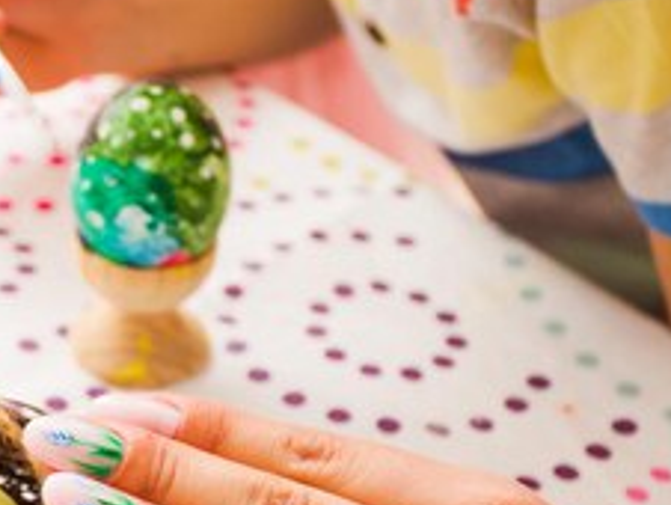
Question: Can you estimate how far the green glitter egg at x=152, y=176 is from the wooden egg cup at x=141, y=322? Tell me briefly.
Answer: About 5.9 cm apart.

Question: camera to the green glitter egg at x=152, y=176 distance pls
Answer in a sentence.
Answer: The depth is 71.9 cm.

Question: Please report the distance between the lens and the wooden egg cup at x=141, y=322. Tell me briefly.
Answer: Depth: 76.4 cm.

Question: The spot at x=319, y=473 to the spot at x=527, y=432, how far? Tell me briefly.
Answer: 12.3 cm or so.

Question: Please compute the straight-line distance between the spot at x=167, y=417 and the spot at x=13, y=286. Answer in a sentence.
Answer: My estimate is 15.9 cm.

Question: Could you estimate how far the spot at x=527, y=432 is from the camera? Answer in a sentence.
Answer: It's about 75.7 cm away.

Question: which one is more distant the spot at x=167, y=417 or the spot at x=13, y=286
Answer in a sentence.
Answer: The spot at x=13, y=286 is further away.

